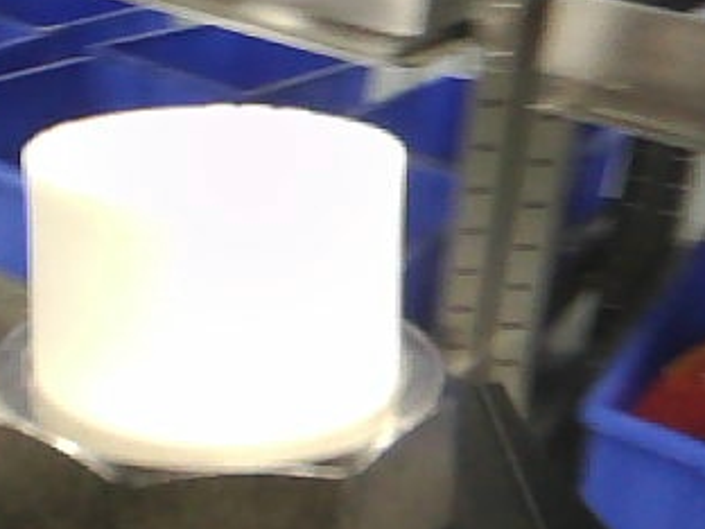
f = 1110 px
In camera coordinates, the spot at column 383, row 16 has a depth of 100 centimeters.
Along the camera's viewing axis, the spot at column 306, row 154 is 10 centimeters out.
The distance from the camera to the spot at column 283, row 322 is 10 centimeters.
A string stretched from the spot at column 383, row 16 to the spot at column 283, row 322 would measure 93 centimeters.
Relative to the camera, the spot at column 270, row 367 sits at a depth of 9 centimeters.
